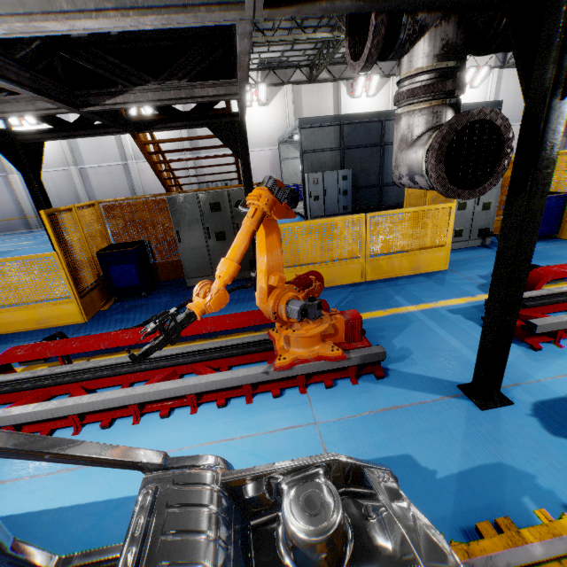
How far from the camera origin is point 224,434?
2.98 meters

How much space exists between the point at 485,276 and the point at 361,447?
16.8ft

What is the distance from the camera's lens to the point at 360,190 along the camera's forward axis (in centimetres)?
1424

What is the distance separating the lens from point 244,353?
3.88 m

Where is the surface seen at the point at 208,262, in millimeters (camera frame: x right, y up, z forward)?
(-1854, 515, 7020)

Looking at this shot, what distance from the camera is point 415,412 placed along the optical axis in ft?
9.87

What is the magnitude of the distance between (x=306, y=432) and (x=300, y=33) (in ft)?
64.1

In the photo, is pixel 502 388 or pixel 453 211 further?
pixel 453 211

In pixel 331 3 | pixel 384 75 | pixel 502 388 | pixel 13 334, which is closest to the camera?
pixel 331 3

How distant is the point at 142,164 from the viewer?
20906 millimetres

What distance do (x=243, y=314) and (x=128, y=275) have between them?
387 cm

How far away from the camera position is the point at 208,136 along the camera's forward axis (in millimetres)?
6516

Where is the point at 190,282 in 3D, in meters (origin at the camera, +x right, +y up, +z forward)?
(-2.34, 0.03, 7.16)

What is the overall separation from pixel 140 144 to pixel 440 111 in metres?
6.36

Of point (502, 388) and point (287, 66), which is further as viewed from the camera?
point (287, 66)

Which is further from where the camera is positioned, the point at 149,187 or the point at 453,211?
the point at 149,187

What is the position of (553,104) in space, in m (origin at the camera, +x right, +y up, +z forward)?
(1.91, 1.26, 2.01)

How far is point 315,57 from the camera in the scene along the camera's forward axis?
18500 millimetres

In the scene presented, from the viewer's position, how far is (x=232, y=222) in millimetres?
6762

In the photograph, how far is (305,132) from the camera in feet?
42.5

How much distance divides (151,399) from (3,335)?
478cm

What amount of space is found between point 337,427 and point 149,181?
23217mm

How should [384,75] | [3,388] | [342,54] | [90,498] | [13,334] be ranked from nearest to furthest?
[90,498] → [3,388] → [13,334] → [342,54] → [384,75]
